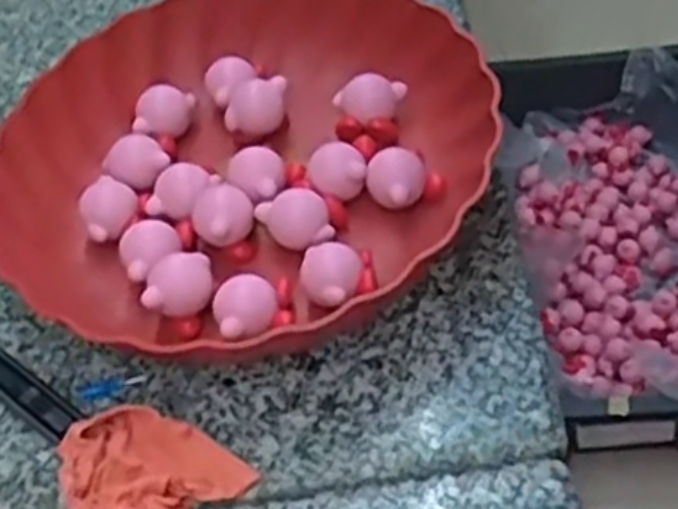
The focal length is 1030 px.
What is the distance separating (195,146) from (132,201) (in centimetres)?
6.7

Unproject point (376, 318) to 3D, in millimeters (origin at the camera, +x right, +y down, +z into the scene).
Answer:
(17, 29, 473)

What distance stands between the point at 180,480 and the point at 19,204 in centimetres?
17.7

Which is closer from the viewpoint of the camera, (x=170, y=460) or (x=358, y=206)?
(x=170, y=460)

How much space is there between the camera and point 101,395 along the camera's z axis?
0.475 metres

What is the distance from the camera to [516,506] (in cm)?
39.5

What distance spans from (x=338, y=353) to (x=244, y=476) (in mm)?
70

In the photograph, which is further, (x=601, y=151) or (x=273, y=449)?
(x=601, y=151)

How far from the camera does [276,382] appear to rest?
0.462 metres

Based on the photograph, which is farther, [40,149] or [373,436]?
[40,149]

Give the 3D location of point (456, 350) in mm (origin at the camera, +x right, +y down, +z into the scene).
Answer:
(52, 43, 454)

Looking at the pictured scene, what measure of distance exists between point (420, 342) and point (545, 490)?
9.4 cm

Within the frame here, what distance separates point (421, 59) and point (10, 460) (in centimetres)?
27.9

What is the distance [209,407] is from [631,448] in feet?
2.766

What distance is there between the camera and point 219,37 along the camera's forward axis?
0.598 metres

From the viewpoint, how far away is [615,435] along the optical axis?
1.177 meters

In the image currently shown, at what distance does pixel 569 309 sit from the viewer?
1.309 meters

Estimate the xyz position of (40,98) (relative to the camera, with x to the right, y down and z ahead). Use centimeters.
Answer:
(-15.7, -8.2, 55.1)

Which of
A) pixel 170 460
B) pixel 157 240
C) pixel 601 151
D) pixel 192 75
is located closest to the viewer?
pixel 170 460

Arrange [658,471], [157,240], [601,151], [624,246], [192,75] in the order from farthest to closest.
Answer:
[601,151]
[624,246]
[658,471]
[192,75]
[157,240]

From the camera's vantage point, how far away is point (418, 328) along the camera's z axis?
0.467m

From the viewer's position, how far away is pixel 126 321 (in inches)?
19.29

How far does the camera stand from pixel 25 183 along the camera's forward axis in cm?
53.1
